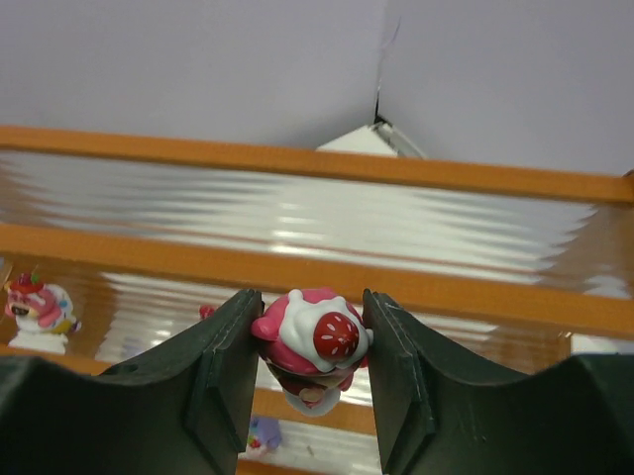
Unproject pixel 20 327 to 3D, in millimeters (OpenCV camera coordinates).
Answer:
(-227, 70, 297)

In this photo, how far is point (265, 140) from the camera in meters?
0.648

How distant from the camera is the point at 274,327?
118 mm

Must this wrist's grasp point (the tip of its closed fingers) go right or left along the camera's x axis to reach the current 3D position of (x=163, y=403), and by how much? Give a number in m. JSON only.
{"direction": "left", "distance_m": 0.020}

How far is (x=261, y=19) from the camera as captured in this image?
0.490m

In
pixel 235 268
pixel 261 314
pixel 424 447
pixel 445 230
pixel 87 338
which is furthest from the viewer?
pixel 87 338

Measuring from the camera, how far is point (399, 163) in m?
0.248

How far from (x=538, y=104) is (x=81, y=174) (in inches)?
18.05

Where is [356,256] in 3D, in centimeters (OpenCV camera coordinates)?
(2.4, 1.2, 22.3)

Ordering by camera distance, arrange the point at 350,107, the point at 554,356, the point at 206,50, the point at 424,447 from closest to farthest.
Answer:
the point at 424,447
the point at 554,356
the point at 206,50
the point at 350,107

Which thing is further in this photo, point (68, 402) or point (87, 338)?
point (87, 338)

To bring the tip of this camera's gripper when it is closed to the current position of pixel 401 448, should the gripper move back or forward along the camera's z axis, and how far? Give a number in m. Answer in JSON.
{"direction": "back", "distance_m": 0.060}

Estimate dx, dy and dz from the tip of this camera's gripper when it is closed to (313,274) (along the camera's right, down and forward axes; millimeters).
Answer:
(2, 1, 55)

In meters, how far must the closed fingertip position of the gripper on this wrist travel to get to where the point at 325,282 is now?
0.053

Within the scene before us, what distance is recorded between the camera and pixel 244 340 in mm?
115

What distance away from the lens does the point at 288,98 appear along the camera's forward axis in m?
0.607

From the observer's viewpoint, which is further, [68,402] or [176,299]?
[176,299]

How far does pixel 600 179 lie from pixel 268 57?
0.441 m

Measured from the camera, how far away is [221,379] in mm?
88

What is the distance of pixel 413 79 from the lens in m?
0.602

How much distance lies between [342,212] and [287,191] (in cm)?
3.8

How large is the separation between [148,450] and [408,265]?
0.593ft

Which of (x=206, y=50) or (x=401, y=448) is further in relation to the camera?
(x=206, y=50)

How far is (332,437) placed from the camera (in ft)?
1.375

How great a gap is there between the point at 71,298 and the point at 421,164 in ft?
1.029

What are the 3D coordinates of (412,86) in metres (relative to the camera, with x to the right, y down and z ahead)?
(0.154, -0.236, 0.612)

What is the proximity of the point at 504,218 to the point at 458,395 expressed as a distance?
0.659 ft
